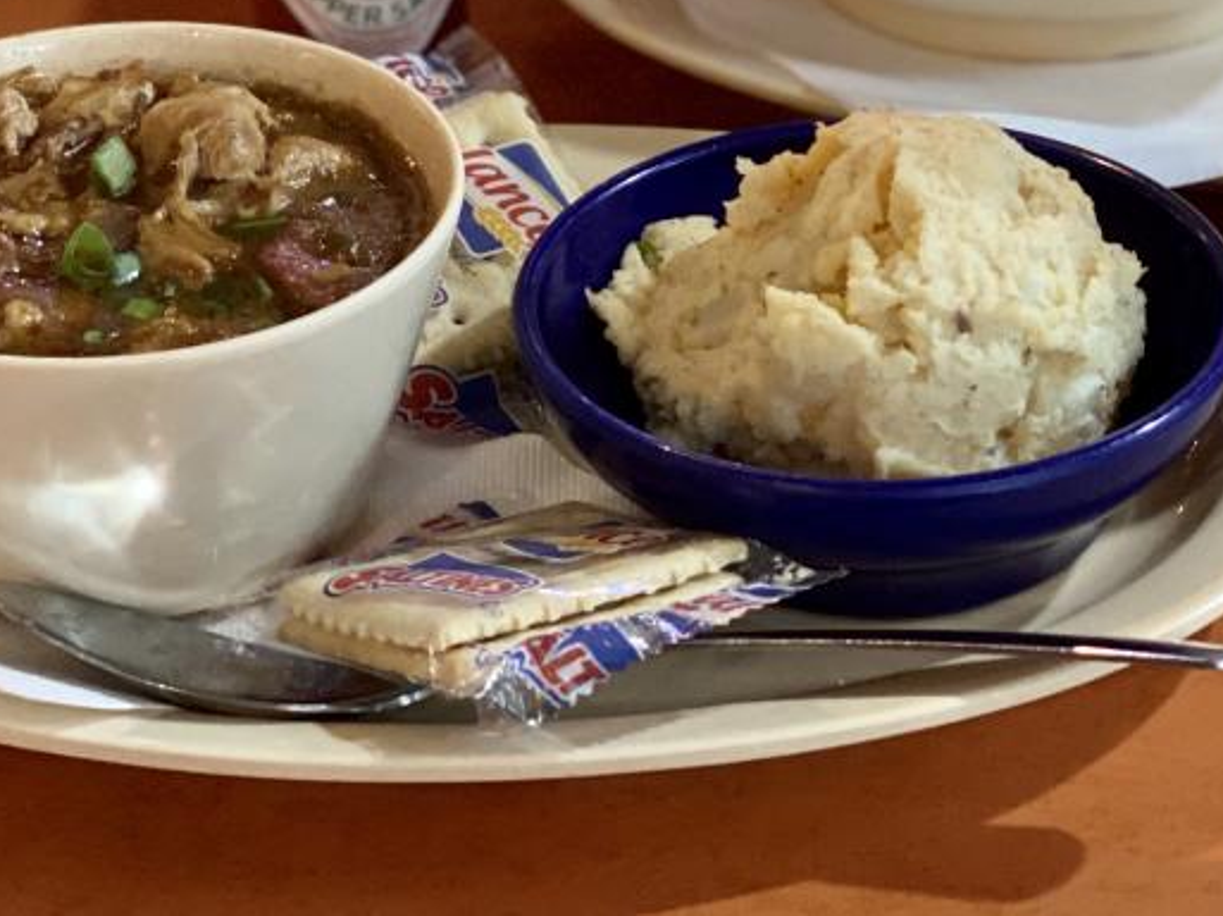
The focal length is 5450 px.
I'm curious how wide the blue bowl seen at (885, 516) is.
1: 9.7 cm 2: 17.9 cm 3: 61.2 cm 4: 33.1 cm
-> 1
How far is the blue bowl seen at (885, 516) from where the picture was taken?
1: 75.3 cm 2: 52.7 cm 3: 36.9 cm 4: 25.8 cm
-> 1
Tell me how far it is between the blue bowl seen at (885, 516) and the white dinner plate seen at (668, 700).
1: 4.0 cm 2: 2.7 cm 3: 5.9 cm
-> 1
